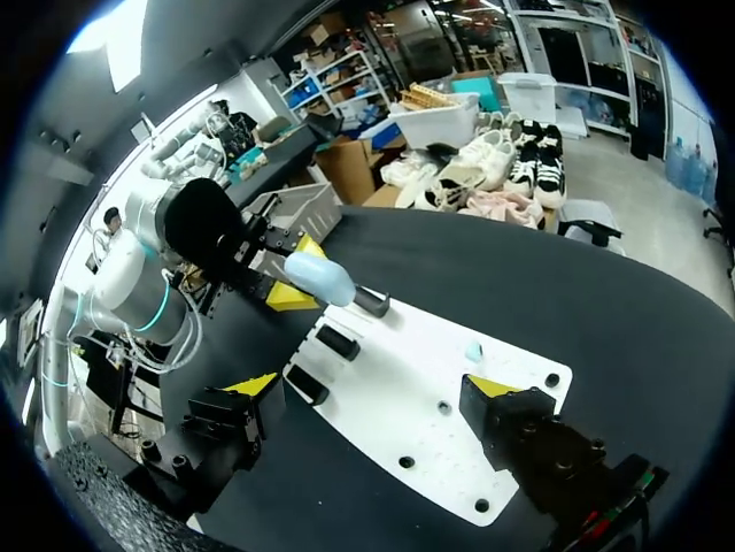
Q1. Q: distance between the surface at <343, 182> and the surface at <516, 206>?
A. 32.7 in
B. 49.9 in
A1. B.

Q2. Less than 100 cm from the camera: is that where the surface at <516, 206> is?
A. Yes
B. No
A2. A.

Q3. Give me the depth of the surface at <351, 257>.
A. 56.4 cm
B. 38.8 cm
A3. B.

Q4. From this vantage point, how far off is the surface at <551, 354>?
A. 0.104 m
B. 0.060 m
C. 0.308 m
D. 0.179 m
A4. D.

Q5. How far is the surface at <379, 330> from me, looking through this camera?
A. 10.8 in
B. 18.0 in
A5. A.

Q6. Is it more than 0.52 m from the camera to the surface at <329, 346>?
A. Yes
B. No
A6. B.

